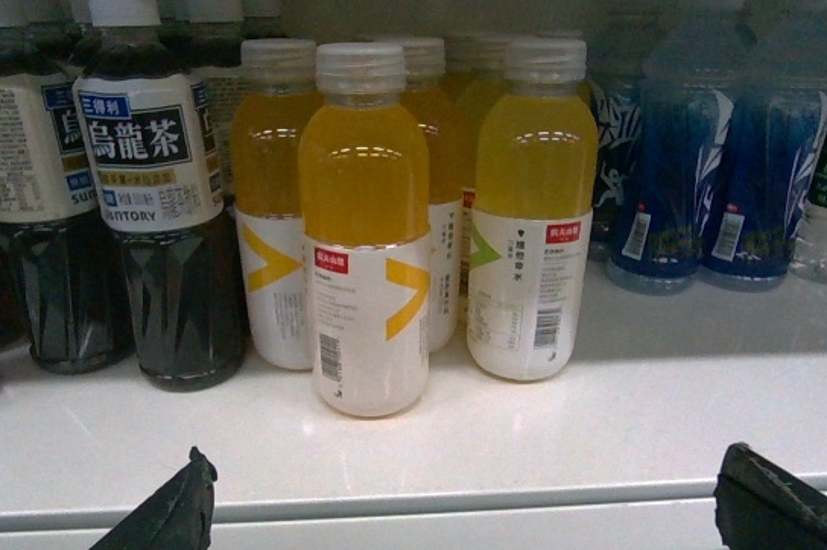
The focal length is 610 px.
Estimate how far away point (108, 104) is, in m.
0.276
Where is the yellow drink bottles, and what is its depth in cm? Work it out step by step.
Pixel: (365, 233)
Endpoints: (360, 42), (368, 416)
Size in the image = √((368 − 360)² + (416 − 42)²) = 374 px
Actual size ≈ 18.2 cm
Depth = focal length × actual size ÷ size in the image = 610 × 18.2 ÷ 374 = 29.7 cm
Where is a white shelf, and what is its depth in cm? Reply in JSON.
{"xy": [516, 489], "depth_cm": 29.0}
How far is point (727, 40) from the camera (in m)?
0.411
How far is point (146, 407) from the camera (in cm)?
34.2
